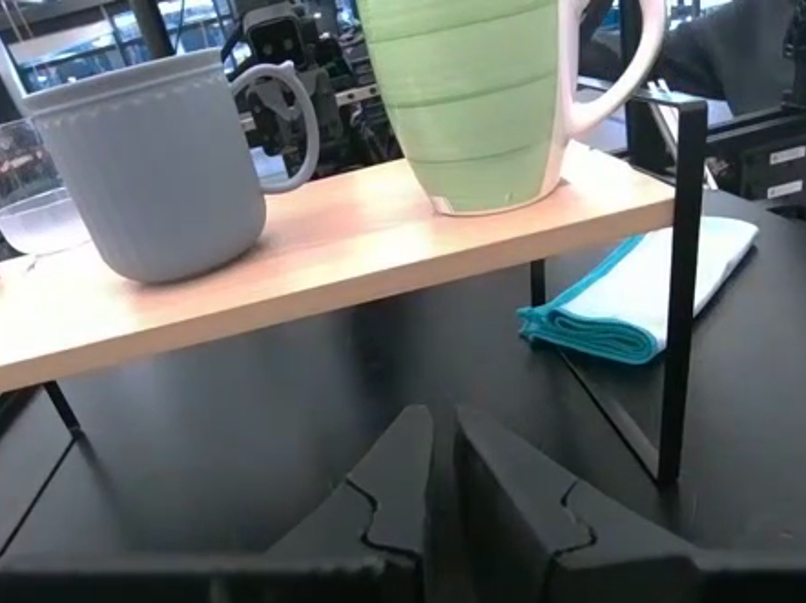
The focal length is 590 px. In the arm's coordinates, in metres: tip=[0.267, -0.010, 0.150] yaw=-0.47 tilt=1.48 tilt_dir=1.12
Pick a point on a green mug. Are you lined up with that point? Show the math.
Green mug: at (476, 57)
Going straight down, the gripper lands: below the image
Gap right in the image ~ 0.035 m
Gap up in the image ~ 0.148 m
Image right, in the arm's axes = (cos(yaw), sin(yaw)) = (cos(-0.47), sin(-0.47)) = (0.892, -0.453)
Image up, in the arm's axes = (-sin(yaw), cos(yaw)) = (0.453, 0.892)
Move = gap right * image right + gap up * image up = 0.035 * (0.892, -0.453) + 0.148 * (0.453, 0.892) = (0.098, 0.116) m
New position = tip + move = (0.267, -0.010) + (0.098, 0.116) = (0.365, 0.106) m
Length of the move = sqrt(0.098**2 + 0.116**2) = 0.152 m
Lined up (within 0.02 m)? 0.152 >= 0.02, so no
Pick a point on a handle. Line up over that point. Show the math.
Handle: at (589, 112)
Going straight down, the gripper lands: below the image
Gap right in the image ~ 0.082 m
Gap up in the image ~ 0.176 m
Image right, in the arm's axes = (cos(yaw), sin(yaw)) = (cos(-0.47), sin(-0.47)) = (0.892, -0.453)
Image up, in the arm's axes = (-sin(yaw), cos(yaw)) = (0.453, 0.892)
Move = gap right * image right + gap up * image up = 0.082 * (0.892, -0.453) + 0.176 * (0.453, 0.892) = (0.153, 0.120) m
New position = tip + move = (0.267, -0.010) + (0.153, 0.120) = (0.420, 0.110) m
Length of the move = sqrt(0.153**2 + 0.120**2) = 0.194 m
Lined up before moving (within 0.02 m)? 0.194 >= 0.02, so no
